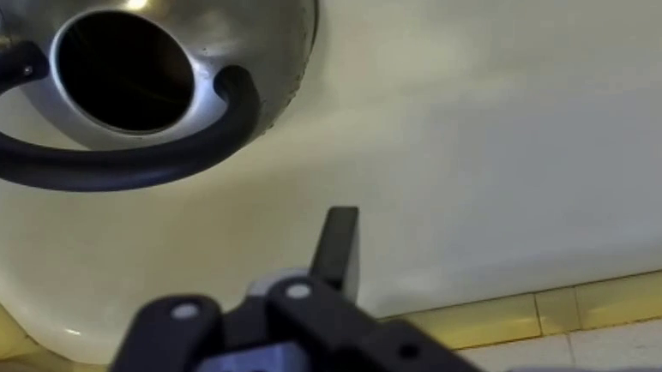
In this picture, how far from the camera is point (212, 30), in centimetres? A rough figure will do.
Maybe 36 cm.
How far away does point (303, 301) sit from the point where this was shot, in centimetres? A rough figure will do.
Roughly 11 cm.
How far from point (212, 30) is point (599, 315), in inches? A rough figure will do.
approx 11 in
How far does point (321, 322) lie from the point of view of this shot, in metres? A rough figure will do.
Depth: 0.11 m.
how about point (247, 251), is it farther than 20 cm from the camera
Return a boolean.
true
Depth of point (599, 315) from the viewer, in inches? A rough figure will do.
Estimated at 15 in.
